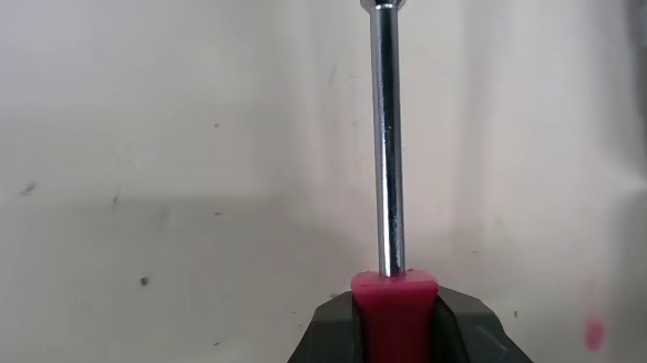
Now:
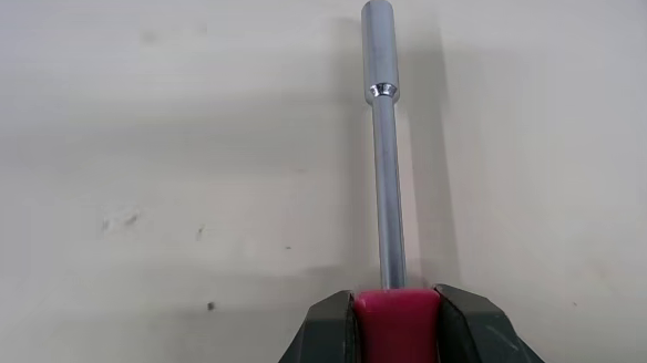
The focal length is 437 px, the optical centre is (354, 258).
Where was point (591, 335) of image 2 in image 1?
[510, 280]
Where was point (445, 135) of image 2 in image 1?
[401, 84]
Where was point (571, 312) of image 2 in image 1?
[498, 261]
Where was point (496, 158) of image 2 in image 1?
[447, 113]
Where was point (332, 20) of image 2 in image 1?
out of view
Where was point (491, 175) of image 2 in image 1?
[442, 131]
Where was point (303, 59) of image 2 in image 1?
out of view
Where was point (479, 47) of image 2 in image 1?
out of view
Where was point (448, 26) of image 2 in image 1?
out of view
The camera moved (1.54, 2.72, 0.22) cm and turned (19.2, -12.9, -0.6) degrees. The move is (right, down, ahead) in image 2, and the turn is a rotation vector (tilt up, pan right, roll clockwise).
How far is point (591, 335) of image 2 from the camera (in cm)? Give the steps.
In image 1: (510, 280)
Lens distortion: small
Without the rotation = (510, 280) rotated by (-19.2, 12.9, 0.6) degrees = (652, 452)
Parallax in y = 452 − 335 = 117 px
Pixels from centre = 452 − 258 = 194 px
Depth = (focal length × move down − pixels from centre × move ahead) / parallax = (437 × 2.72 − 194 × 0.22) / 117 = (1188.64 − 42.68) / 117 = 1145.96 / 117 = 9.8 cm
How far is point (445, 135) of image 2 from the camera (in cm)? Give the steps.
In image 1: (401, 84)
Lens distortion: small
Without the rotation = (401, 84) rotated by (-19.2, 12.9, 0.6) degrees = (499, 236)
Parallax in y = 236 − 135 = 101 px
Pixels from centre = 236 − 258 = -22 px
Depth = (focal length × move down − pixels from centre × move ahead) / parallax = (437 × 2.72 − (-22) × 0.22) / 101 = (1188.64 − (-4.84)) / 101 = 1193.48 / 101 = 11.8 cm
